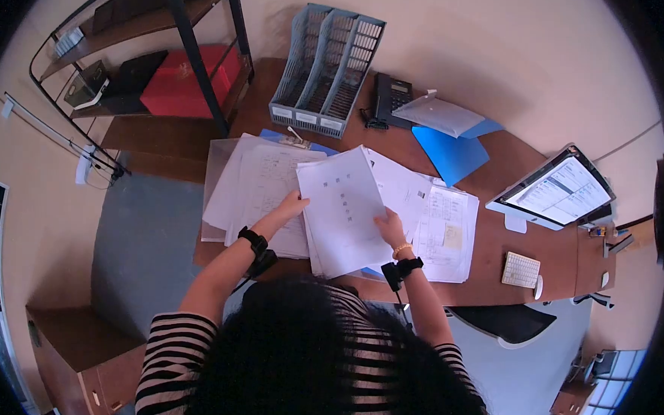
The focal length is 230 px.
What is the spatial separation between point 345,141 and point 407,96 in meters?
0.29

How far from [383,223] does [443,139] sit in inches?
18.06

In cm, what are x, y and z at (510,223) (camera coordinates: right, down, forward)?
(71.2, 5.7, 71.7)

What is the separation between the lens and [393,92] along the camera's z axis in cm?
72.2

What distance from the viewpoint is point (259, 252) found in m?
0.41

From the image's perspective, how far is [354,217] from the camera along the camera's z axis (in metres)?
0.60

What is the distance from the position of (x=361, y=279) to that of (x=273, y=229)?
12.84 inches

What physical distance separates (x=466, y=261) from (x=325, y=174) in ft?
1.74

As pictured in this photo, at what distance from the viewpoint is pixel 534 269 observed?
667mm

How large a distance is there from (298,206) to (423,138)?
512 mm

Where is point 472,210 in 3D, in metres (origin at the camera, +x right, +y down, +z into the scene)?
(0.484, 0.008, 0.693)

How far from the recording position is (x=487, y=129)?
60.6 centimetres

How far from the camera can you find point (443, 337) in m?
0.36

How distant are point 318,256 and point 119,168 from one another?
160.0 centimetres

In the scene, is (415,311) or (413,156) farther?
(413,156)

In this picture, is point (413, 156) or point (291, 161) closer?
point (291, 161)

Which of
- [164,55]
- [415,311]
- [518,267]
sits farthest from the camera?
[518,267]

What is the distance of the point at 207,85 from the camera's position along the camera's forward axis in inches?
19.08

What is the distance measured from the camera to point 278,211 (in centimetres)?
45.3

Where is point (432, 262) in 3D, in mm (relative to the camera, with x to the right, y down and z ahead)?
(302, 162, 635)

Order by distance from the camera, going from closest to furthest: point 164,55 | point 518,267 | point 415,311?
point 415,311 → point 164,55 → point 518,267

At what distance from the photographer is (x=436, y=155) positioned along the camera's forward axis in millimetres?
718

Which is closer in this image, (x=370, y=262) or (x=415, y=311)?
(x=415, y=311)
